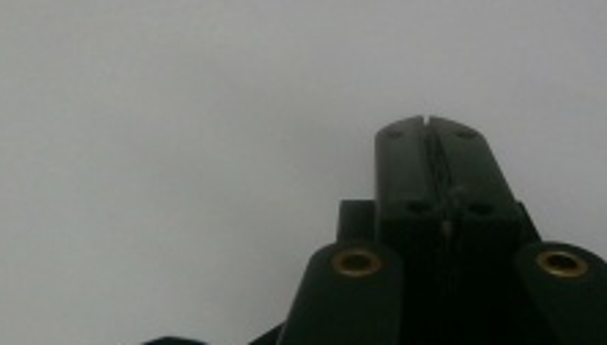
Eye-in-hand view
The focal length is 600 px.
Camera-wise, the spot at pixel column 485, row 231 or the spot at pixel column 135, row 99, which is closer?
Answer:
The spot at pixel column 485, row 231.
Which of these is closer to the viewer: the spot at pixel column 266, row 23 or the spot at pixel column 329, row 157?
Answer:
The spot at pixel column 329, row 157.
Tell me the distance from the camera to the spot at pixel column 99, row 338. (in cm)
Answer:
About 14.1cm.
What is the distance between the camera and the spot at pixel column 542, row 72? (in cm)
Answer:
About 16.9cm.
